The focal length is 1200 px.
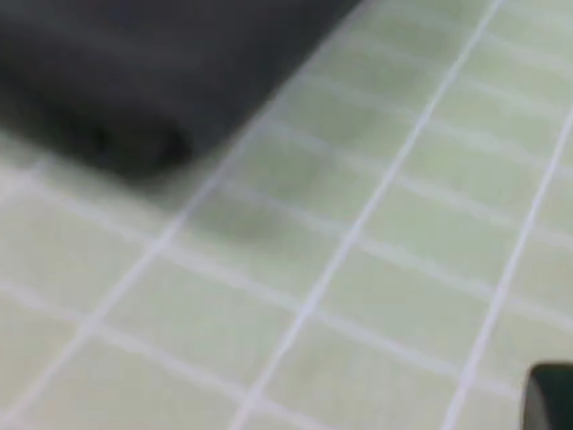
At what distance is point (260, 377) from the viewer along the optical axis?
1.069ft

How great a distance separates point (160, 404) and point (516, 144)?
0.622 ft

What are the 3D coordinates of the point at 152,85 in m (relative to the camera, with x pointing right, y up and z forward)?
(-0.041, 0.040, 0.367)

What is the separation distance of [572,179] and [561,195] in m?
0.013

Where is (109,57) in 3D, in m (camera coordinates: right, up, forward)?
(-0.056, 0.049, 0.373)

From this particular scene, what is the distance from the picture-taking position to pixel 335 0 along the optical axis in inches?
17.46

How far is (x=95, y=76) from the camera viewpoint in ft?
1.200

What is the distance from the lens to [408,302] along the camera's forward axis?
36.1cm

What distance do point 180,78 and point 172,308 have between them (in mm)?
77

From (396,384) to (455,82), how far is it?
169mm

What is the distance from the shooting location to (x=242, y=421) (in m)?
0.312

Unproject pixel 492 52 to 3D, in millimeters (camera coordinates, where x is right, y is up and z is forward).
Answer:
(85, 67, 492)

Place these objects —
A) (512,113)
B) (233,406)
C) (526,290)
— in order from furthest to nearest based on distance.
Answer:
(512,113) > (526,290) > (233,406)

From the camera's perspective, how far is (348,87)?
0.445 meters

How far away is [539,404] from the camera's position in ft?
0.337

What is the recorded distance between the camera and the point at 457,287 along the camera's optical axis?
1.217 feet

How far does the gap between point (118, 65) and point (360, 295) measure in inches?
4.06

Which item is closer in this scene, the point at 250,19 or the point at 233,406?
the point at 233,406

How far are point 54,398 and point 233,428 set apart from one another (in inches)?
1.79

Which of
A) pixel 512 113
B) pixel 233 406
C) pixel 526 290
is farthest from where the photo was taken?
pixel 512 113

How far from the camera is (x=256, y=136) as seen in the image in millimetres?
408

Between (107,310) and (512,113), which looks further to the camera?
(512,113)

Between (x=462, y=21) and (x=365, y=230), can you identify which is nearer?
(x=365, y=230)
